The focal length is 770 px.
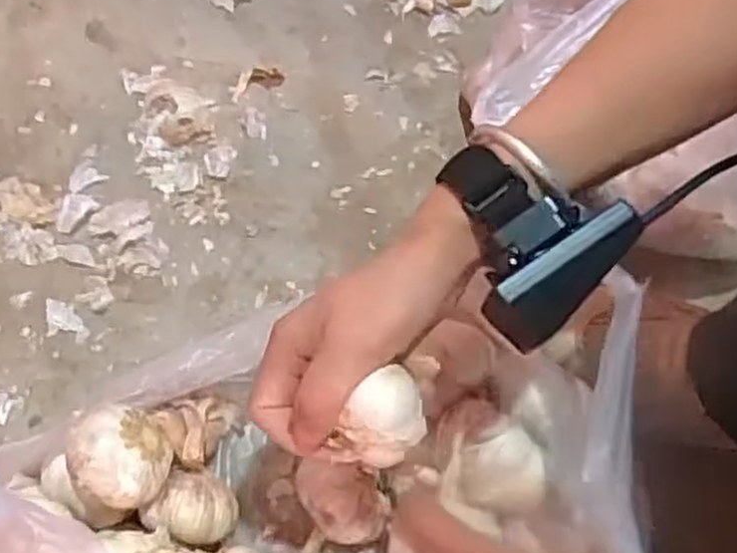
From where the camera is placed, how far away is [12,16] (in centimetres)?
63.9

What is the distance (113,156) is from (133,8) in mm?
156

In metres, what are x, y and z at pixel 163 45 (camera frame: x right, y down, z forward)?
(-0.173, -0.195, 0.641)

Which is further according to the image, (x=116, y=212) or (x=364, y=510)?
(x=116, y=212)

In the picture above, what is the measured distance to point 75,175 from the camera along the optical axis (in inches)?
22.62

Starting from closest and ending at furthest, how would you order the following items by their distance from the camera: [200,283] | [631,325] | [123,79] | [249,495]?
1. [631,325]
2. [249,495]
3. [200,283]
4. [123,79]

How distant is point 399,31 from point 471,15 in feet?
0.221

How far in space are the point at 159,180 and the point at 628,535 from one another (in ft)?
1.313

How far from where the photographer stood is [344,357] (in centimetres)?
32.2

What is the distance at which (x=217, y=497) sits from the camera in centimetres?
43.3

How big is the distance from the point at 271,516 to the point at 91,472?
0.131m

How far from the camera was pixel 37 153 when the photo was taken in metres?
0.585

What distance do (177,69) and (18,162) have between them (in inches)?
5.90

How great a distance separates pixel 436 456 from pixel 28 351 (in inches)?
11.28

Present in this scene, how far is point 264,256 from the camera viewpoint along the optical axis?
561 mm

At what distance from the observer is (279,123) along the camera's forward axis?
61.6 cm

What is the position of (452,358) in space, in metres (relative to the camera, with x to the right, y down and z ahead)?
(0.045, 0.044, 0.423)

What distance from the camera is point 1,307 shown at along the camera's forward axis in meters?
0.524

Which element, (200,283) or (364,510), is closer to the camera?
(364,510)

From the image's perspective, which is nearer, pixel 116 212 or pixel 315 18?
pixel 116 212

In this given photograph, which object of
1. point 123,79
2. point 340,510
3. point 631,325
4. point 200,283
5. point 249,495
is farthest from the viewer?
point 123,79

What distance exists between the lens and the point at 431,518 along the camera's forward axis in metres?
0.383

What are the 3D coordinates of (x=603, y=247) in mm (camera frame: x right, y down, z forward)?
(96, -12, 326)
